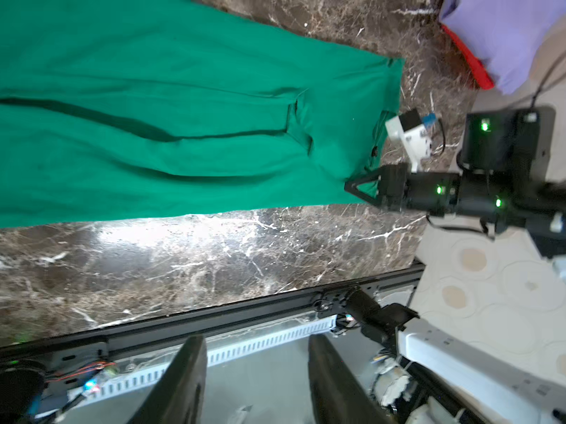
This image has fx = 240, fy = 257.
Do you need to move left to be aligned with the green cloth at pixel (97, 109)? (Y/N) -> Y
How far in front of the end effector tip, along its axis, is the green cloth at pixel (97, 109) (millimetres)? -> 210
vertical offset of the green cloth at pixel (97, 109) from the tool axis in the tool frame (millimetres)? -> up by 65
